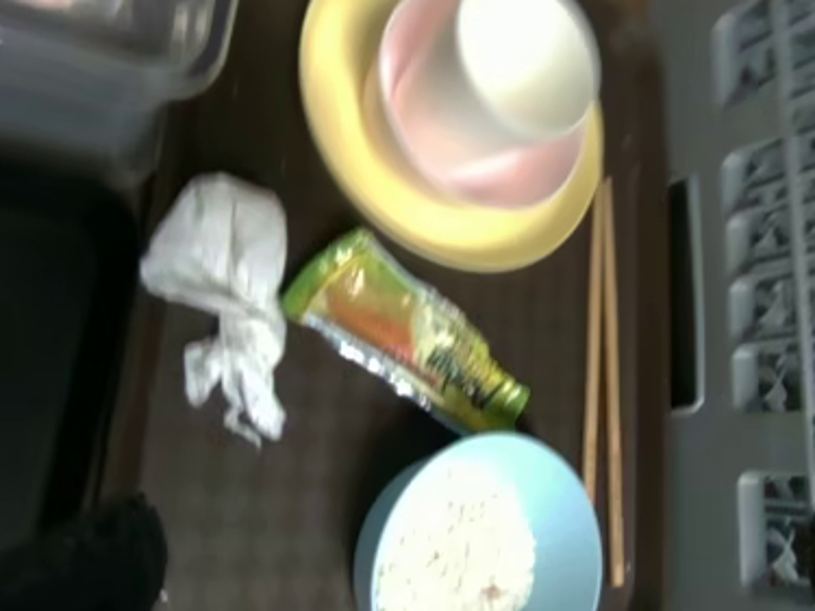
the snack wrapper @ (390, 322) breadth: 5 centimeters
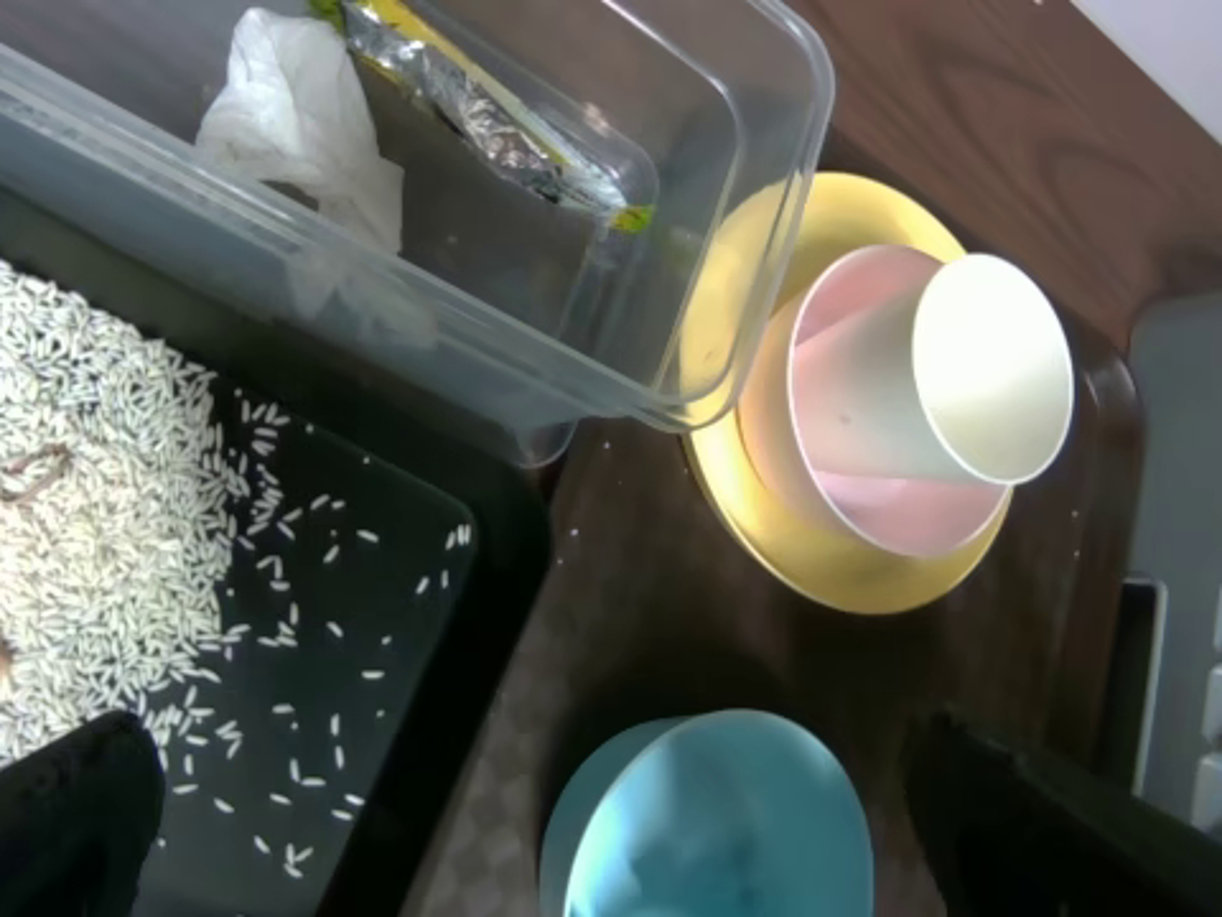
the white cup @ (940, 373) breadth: 7 centimeters
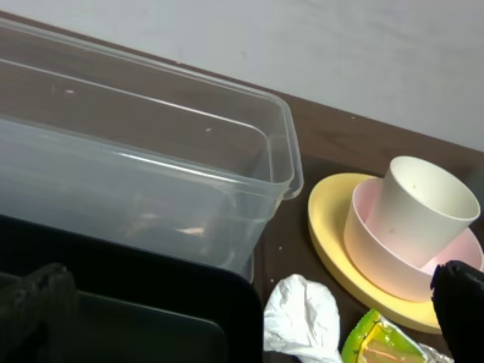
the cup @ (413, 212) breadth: 7 centimeters
